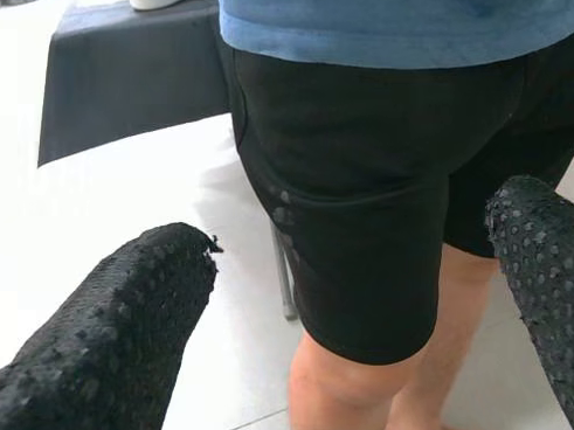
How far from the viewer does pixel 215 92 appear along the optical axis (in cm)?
47.7

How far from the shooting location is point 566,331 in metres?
0.073

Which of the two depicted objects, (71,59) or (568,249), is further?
(71,59)

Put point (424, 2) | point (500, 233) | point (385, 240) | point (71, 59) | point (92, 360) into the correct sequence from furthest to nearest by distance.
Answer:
point (71, 59), point (385, 240), point (424, 2), point (500, 233), point (92, 360)

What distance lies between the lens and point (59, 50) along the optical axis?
43.9cm

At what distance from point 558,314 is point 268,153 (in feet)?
0.753

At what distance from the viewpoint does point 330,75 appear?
236mm

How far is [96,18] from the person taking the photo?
463 millimetres

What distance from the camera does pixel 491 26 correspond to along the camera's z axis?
0.232 metres

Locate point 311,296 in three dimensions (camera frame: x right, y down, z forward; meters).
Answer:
(0.018, 0.058, 0.342)

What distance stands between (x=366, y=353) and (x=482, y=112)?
18.9cm

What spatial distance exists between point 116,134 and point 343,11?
0.317 m

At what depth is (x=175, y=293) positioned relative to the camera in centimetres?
8.8

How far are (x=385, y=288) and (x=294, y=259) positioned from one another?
6.6cm

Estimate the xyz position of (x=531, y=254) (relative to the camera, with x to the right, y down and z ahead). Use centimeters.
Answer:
(4.4, 0.7, 8.3)

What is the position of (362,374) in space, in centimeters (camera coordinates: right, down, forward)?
(5.9, 12.2, 36.4)

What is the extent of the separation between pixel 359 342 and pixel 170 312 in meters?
0.282

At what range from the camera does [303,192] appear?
0.944 feet

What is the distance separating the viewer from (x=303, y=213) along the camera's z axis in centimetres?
29.2

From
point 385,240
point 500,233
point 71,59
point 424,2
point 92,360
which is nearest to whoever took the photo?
point 92,360

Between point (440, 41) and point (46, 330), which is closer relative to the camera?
point (46, 330)

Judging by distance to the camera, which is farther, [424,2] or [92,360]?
[424,2]

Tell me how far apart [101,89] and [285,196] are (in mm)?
261
